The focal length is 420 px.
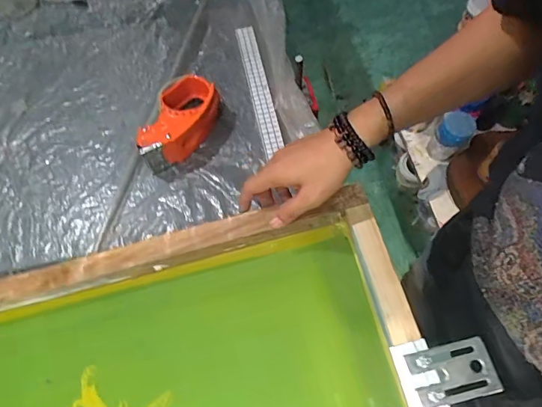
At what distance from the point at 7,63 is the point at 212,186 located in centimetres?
49.4

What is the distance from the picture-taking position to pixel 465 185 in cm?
130.2

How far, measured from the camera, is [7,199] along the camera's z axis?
2.097 feet

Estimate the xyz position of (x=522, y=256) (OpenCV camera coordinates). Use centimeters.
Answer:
(17.0, 3.6, 27.9)

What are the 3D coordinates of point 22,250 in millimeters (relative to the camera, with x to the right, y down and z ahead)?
(-361, 68, 602)

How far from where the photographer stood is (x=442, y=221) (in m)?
1.291

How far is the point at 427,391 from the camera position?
40.3 cm

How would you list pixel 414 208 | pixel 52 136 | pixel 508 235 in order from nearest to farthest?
pixel 508 235
pixel 52 136
pixel 414 208

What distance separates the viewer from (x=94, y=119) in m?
0.712

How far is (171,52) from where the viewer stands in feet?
2.585

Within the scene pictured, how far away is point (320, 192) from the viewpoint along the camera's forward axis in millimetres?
449

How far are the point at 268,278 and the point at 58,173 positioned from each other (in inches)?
15.38

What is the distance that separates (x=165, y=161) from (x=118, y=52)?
0.282 meters

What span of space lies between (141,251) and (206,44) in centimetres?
44.8

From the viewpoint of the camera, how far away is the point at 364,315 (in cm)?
48.1

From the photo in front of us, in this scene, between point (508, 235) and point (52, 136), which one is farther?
point (52, 136)

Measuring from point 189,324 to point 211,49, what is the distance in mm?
507

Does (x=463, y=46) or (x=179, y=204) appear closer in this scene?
(x=463, y=46)

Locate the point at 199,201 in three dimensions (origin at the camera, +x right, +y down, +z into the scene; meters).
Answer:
(-0.107, -0.003, 0.623)

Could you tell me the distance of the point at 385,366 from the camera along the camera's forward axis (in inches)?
18.21

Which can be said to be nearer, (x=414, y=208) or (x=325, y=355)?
(x=325, y=355)

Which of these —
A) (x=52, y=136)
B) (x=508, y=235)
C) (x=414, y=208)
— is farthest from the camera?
(x=414, y=208)

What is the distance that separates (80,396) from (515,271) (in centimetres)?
47.5
